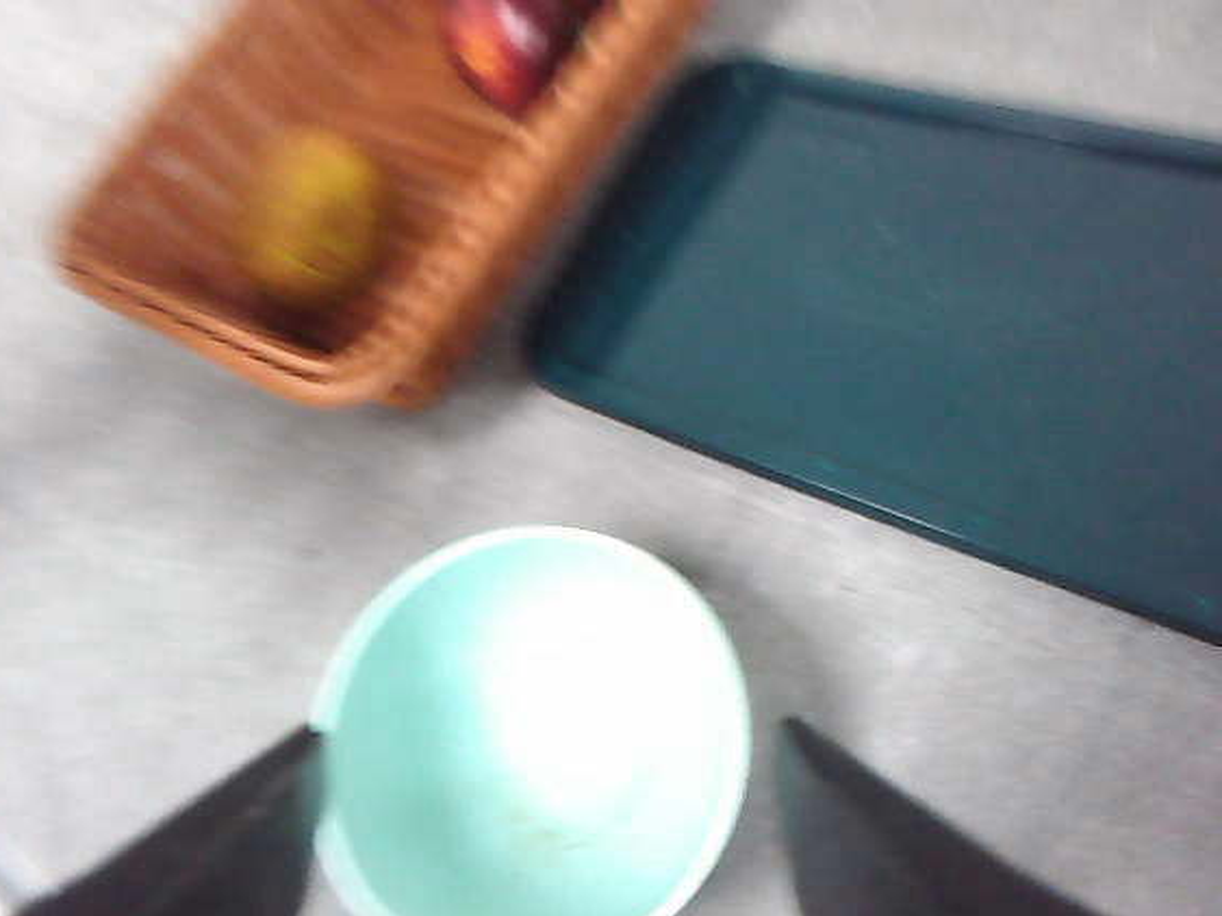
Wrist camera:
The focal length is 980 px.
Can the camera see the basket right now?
Yes.
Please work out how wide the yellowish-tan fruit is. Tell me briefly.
Approximately 0.05m.
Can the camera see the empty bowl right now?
Yes.
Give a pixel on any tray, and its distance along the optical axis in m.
<919, 326>, 0.33m
